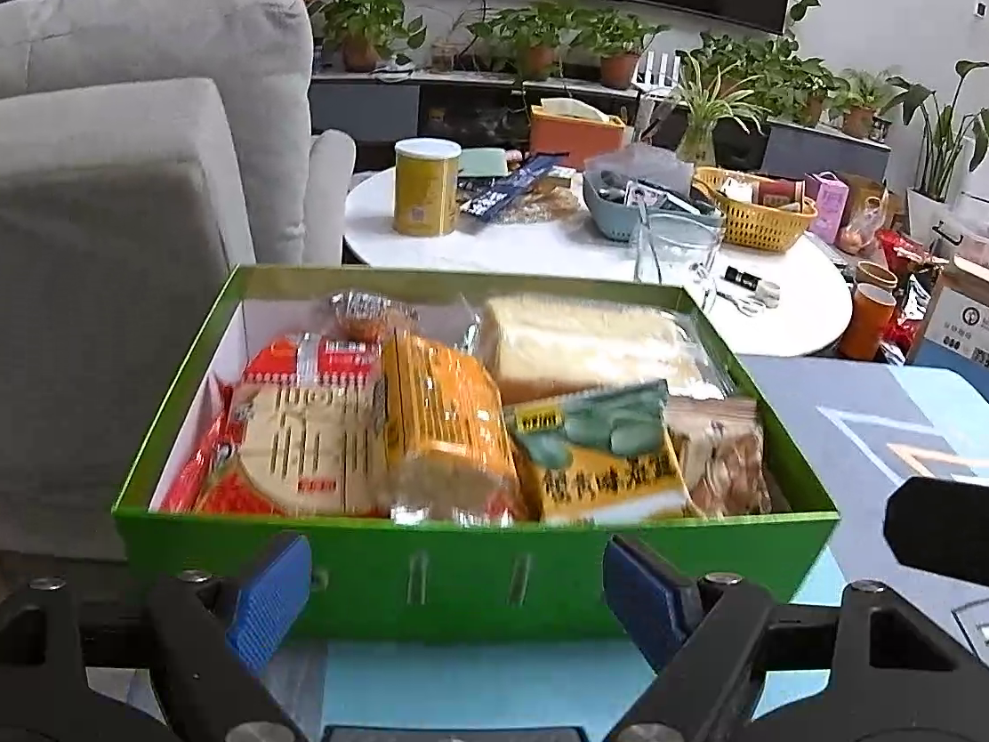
[INFO] the yellow can at x=425, y=173 grip opening: 7.6cm
[INFO] the yellow can at x=425, y=173 real-world length: 12.7cm
[INFO] the yellow can at x=425, y=173 distance from viewpoint: 79.3cm
[INFO] depth reading for the green box at x=386, y=582: 22.9cm
